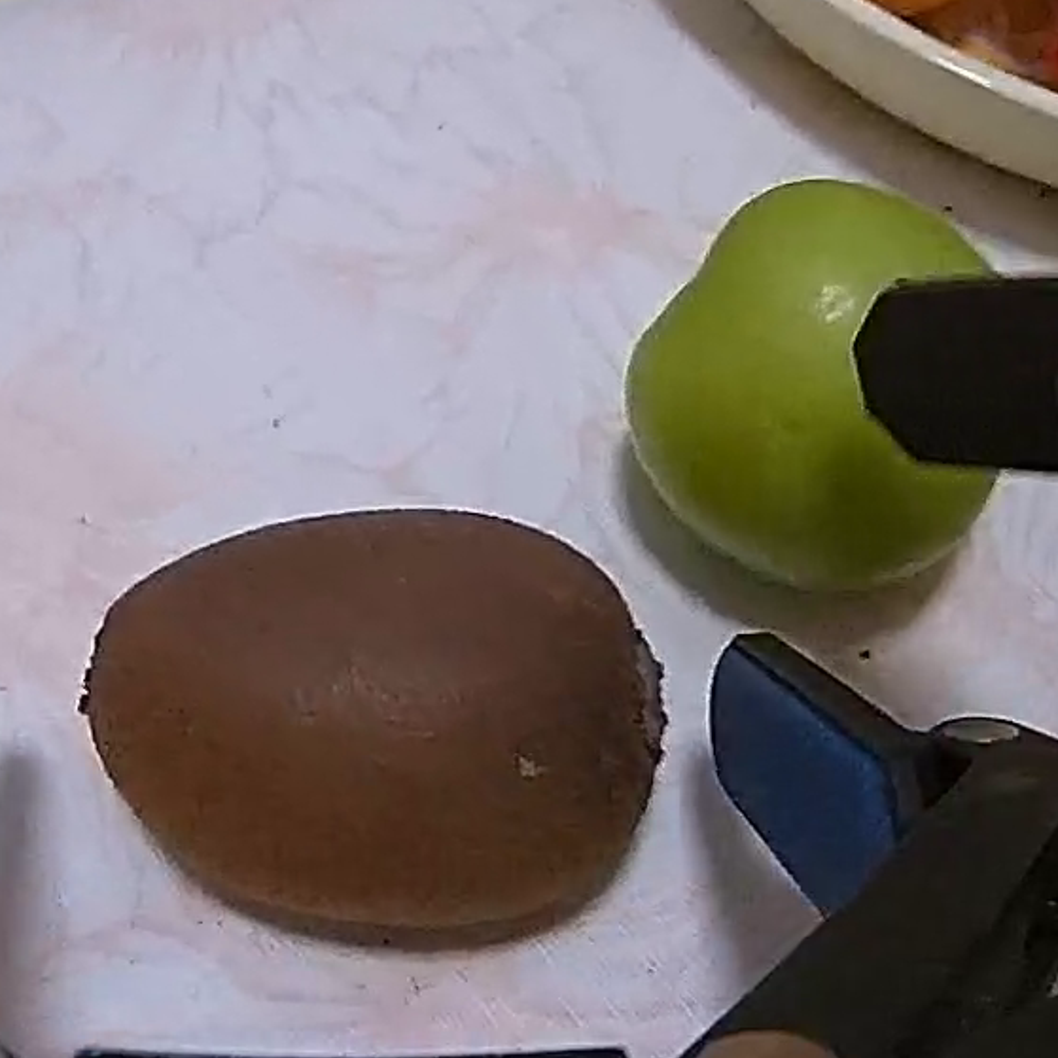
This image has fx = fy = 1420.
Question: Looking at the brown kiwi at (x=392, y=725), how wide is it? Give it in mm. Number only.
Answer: 64

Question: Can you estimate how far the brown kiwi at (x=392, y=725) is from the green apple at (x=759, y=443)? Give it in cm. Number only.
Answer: 6

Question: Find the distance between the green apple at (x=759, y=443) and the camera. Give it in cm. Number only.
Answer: 16

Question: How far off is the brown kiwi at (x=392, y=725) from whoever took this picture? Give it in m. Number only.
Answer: 0.14

